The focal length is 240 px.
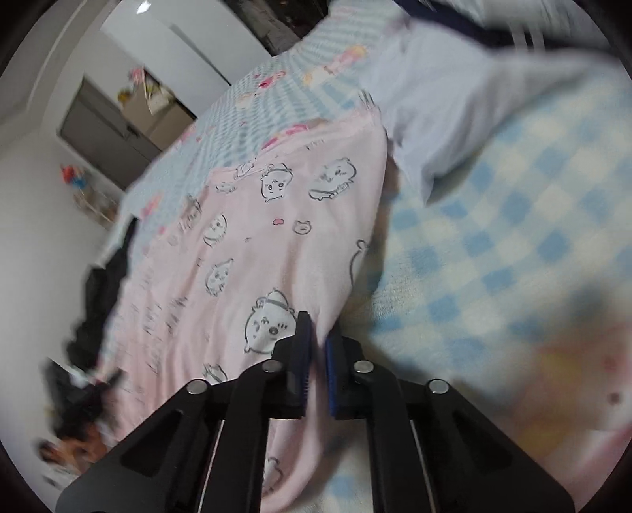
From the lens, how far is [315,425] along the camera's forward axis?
3.69 inches

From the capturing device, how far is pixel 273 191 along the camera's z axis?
0.710 feet

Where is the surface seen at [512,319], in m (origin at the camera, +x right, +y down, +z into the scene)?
(0.083, 0.026, 0.074)

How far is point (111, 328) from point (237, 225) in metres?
0.41

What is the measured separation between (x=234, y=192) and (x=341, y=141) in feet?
0.47

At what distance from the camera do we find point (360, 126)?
7.71 inches

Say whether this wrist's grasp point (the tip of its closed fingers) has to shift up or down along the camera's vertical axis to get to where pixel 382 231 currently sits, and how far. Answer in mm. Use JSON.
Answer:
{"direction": "up", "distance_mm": 51}

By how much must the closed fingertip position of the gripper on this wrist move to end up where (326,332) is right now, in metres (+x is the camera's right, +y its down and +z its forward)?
(0.004, 0.000, -0.019)

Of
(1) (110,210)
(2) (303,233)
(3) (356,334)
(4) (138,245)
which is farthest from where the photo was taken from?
(1) (110,210)

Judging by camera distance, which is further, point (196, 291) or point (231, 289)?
point (196, 291)

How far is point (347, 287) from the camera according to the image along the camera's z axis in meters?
0.12

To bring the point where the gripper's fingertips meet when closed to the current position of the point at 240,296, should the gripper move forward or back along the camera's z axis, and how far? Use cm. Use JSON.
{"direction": "forward", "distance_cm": 3.6}

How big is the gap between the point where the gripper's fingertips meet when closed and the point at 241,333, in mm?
53

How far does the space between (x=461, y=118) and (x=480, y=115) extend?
1.1 cm

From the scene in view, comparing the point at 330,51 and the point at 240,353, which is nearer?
the point at 240,353

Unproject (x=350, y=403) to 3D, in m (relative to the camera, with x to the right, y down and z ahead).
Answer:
(0.011, 0.046, 0.065)

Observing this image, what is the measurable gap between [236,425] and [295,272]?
0.340 ft

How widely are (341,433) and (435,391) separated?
2.23 inches

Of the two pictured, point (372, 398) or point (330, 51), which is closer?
point (372, 398)

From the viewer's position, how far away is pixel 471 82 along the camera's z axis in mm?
83

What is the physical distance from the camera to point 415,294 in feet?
0.37

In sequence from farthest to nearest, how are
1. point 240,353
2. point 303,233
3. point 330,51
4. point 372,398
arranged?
point 330,51 > point 303,233 > point 240,353 > point 372,398

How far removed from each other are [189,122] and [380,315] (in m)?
2.27

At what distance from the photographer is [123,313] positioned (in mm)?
351

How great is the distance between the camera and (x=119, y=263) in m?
0.49

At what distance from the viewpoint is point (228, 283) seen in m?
0.18

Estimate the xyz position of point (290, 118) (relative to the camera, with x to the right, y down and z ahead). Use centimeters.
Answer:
(-3.5, -20.6, 31.9)
